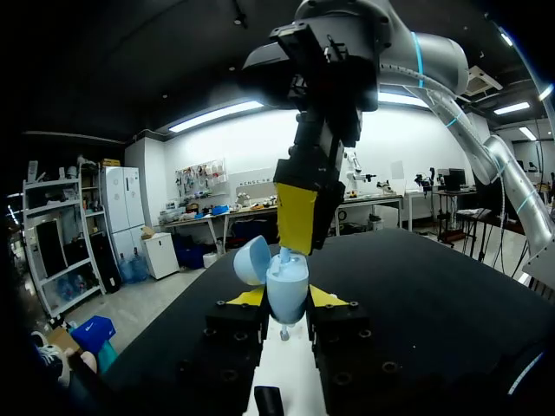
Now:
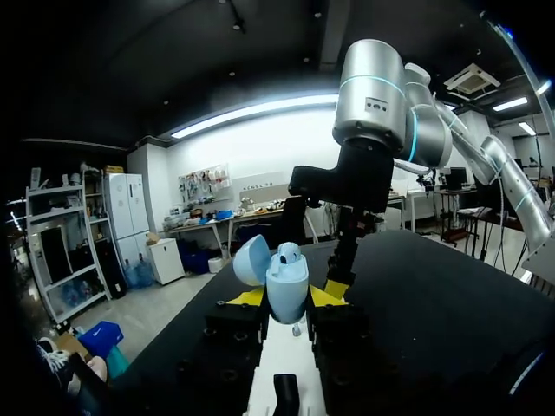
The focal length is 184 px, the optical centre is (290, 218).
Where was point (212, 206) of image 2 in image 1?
[208, 201]
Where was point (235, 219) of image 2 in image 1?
[231, 215]
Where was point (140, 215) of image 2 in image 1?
[136, 209]
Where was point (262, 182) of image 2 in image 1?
[259, 178]
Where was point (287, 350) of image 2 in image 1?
[275, 354]
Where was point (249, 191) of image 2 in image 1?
[245, 186]
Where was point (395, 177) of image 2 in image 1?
[393, 176]
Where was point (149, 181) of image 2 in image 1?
[146, 175]
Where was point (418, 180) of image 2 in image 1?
[416, 180]
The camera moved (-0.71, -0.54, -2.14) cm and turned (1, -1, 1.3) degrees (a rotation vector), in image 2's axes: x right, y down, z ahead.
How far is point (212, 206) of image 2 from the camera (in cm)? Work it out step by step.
In image 1: (208, 201)
Lens distortion: too large to triangulate
Estimated depth ≈ 319.0 cm
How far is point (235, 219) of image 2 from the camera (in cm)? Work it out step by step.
In image 1: (231, 215)
Lens distortion: small
Corrected for the turn = (231, 215) rotated by (-1, 1, -1.3) degrees = (235, 220)
Parallax in y = 220 - 219 = 1 px, too small to triangulate
Estimated depth ≈ 269.8 cm
